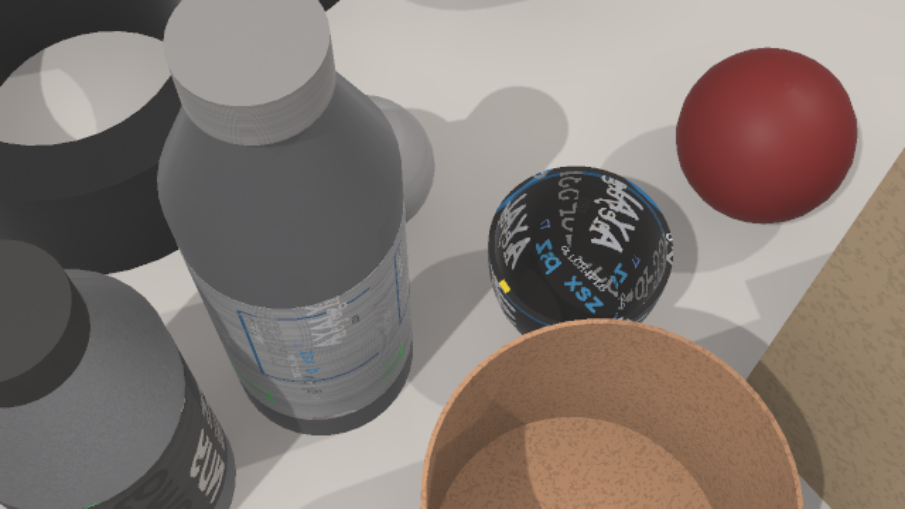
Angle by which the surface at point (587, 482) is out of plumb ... 90°
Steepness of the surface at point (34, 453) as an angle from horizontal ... 61°
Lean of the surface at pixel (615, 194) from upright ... 3°
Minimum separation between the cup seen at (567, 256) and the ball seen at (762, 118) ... 22mm
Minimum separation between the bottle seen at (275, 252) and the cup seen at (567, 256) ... 23mm
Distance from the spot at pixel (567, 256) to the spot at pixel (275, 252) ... 144mm
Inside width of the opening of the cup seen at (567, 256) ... 48mm
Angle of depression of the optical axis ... 64°
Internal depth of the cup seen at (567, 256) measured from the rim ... 37mm
